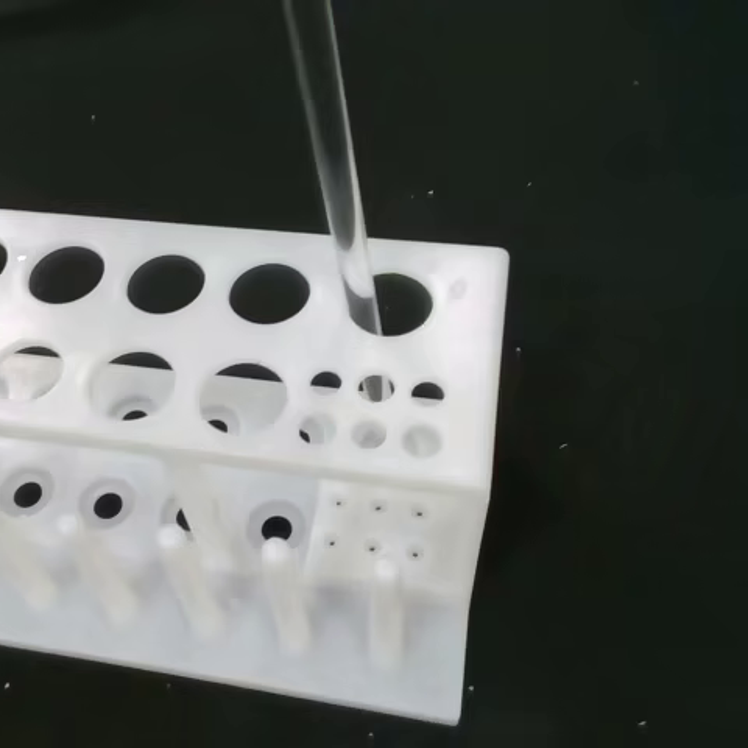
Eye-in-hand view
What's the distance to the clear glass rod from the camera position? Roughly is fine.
Somewhere near 16 cm.

